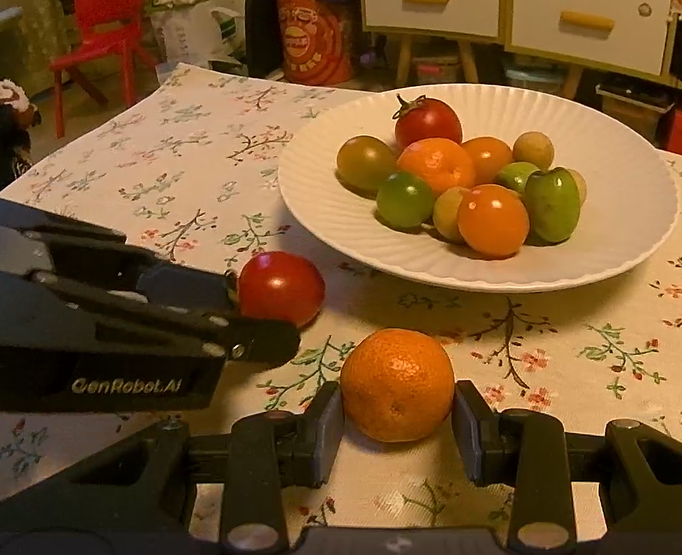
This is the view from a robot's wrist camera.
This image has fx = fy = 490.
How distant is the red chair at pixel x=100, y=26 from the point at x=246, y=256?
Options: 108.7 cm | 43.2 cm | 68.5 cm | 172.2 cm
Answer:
172.2 cm
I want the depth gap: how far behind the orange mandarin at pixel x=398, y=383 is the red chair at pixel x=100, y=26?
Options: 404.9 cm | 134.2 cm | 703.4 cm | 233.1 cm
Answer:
134.2 cm
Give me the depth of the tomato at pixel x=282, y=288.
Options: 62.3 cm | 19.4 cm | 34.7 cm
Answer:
19.4 cm
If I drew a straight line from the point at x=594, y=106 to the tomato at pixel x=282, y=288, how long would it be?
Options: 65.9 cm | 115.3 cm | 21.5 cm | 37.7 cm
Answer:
115.3 cm
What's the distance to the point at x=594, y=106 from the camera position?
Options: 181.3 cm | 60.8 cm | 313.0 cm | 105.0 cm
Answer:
105.0 cm
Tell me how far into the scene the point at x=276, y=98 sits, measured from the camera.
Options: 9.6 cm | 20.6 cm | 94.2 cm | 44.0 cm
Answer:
44.0 cm
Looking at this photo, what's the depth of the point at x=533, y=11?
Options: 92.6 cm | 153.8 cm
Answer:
92.6 cm
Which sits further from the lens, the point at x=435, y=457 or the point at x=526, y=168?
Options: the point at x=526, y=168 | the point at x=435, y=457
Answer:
the point at x=526, y=168
